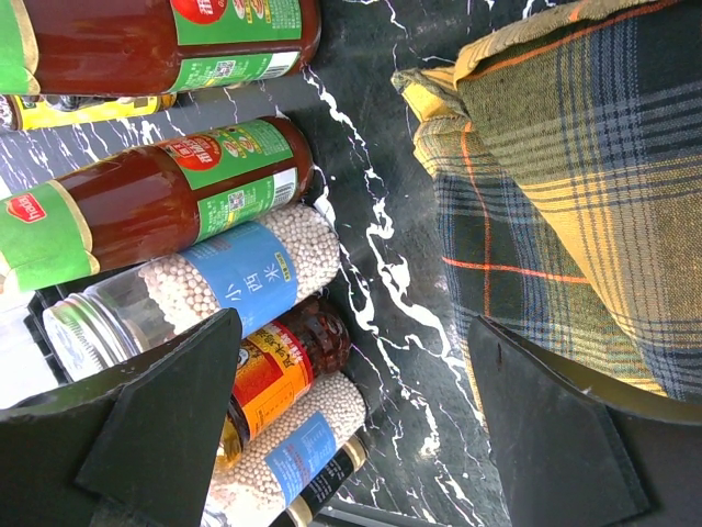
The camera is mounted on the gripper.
left/right shift for the plaid cloth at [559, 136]: Right 2.4 in
the sauce bottle at [139, 205] horizontal side vs hand: Left
forward gap from the fingertips along the gripper's pointing direction to the sauce bottle at [139, 205]: 2.2 in
fingers to the plaid cloth forward along the tool axis: 1.1 in
